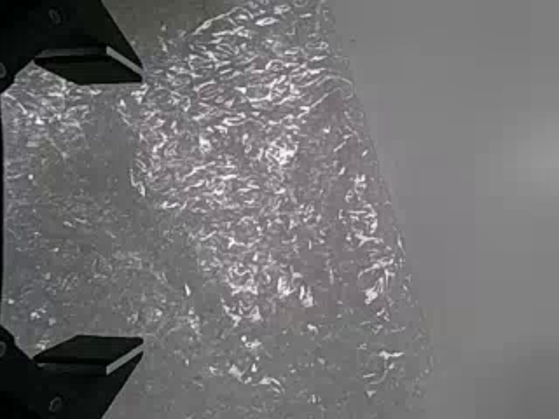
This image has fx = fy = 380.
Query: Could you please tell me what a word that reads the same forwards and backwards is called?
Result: A palindrome
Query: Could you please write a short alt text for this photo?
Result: Two dark gripper jaws at the left edge are open over a shiny, textured sheet on a plain grey surface.
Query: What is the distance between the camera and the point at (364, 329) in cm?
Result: roughly 18.5 cm
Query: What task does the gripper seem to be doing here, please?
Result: It seems to be getting ready to grasp or handle the shiny sheet below it.
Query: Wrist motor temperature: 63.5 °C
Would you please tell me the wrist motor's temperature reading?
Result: The wrist motor temperature reads 63.5 °C.
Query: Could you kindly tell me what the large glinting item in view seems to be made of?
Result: Clear, shiny plastic, it seems
